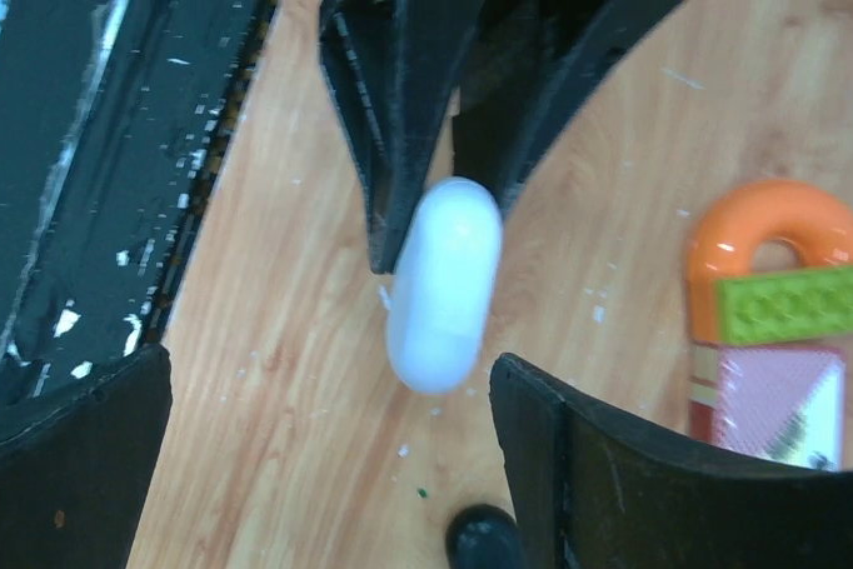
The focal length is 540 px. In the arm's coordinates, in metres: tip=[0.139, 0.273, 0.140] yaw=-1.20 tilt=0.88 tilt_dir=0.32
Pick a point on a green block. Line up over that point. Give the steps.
Green block: pixel (803, 303)
Going straight down, the gripper lands at: (327, 331)
Gap right in the picture ~ 0.225 m
Gap up in the picture ~ 0.014 m
Picture right, in the arm's axes = (cos(yaw), sin(yaw)) = (cos(-1.20), sin(-1.20)) = (0.362, -0.932)
Picture up, in the arm's axes = (-sin(yaw), cos(yaw)) = (0.932, 0.362)
Move = gap right * picture right + gap up * picture up = 0.225 * (0.362, -0.932) + 0.014 * (0.932, 0.362) = (0.094, -0.205) m
Goal = tip + move = (0.139, 0.273) + (0.094, -0.205) = (0.233, 0.068) m
Distance to move = sqrt(0.094**2 + (-0.205)**2) = 0.226 m
Lined up already (within 0.02 m)? 0.226 >= 0.02, so no
